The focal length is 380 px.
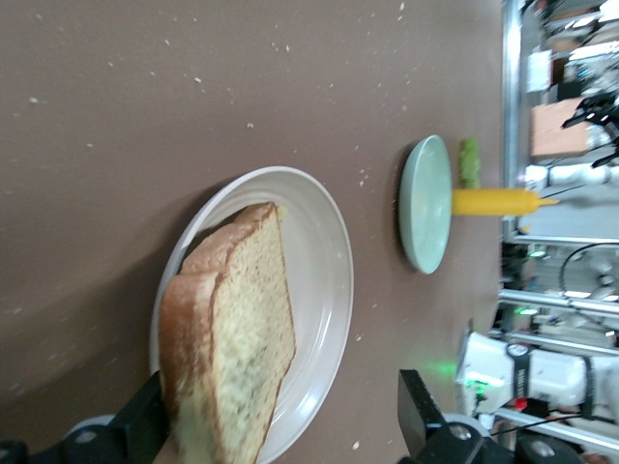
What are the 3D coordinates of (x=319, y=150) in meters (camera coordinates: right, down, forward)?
(0.006, -0.076, 0.331)

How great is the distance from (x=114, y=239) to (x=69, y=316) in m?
0.040

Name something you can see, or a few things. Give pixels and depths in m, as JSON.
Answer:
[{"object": "beige plate", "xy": [323, 243], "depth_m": 0.314}, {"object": "bread slice", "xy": [232, 330], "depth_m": 0.164}]

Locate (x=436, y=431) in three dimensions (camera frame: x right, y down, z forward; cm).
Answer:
(3.6, 5.6, 10.7)

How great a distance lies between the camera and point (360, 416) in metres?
0.432

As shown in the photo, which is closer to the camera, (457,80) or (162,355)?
(162,355)

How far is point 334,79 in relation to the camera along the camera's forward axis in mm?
345

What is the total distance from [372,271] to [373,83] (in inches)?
8.36

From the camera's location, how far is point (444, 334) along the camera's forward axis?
0.762 metres

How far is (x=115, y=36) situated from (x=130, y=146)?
0.051 m

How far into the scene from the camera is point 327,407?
1.206ft

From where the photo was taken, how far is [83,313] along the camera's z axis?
0.171 m

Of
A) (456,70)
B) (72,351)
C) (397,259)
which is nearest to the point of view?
(72,351)

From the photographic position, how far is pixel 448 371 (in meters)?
0.816

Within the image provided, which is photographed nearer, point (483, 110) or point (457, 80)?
point (457, 80)

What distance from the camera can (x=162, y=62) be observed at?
197 mm

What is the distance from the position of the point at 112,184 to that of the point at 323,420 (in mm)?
294

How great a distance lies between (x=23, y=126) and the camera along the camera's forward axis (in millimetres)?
148
